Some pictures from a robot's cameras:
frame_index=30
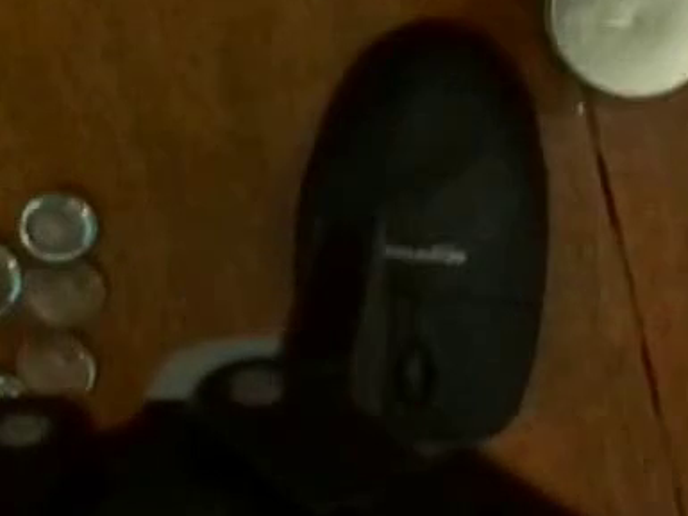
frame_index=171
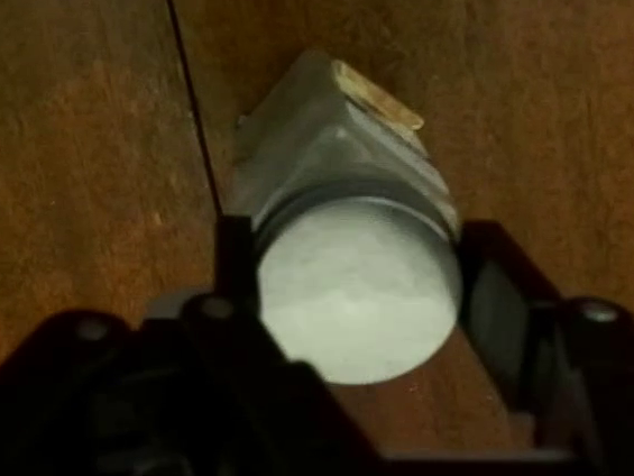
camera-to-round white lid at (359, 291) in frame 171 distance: 0.17 m
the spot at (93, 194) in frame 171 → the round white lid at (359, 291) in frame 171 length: 0.14 m
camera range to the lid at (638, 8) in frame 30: 0.30 m
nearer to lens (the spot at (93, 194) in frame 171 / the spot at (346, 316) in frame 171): the spot at (346, 316) in frame 171
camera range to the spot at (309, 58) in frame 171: 0.25 m
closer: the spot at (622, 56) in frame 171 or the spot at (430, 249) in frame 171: the spot at (430, 249) in frame 171
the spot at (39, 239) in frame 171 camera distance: 0.28 m
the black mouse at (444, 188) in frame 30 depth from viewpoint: 0.30 m
